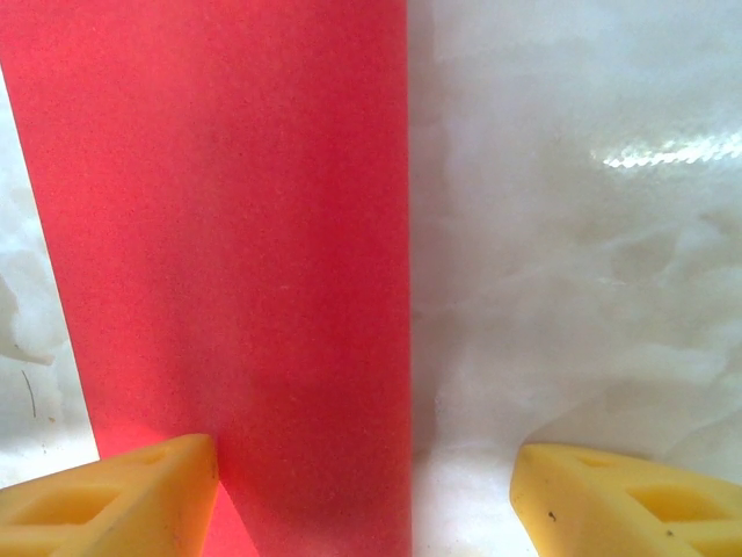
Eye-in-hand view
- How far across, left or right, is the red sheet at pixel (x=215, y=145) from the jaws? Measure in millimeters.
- Left: 26 mm
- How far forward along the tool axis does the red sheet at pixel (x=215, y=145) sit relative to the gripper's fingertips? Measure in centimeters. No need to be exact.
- 1 cm
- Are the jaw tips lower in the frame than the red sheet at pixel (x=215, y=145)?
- Yes
